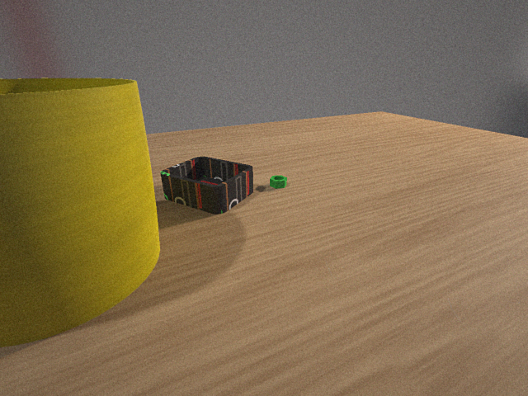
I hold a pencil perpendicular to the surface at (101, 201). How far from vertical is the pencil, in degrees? 88
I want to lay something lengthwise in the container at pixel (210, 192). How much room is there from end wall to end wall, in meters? 0.064
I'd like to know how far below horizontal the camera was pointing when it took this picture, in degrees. 26
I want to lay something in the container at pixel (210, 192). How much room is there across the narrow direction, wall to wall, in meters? 0.053
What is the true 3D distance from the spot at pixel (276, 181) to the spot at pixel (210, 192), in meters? 0.079
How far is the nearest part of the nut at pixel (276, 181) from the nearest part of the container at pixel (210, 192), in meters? 0.020
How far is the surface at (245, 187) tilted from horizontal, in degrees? 90
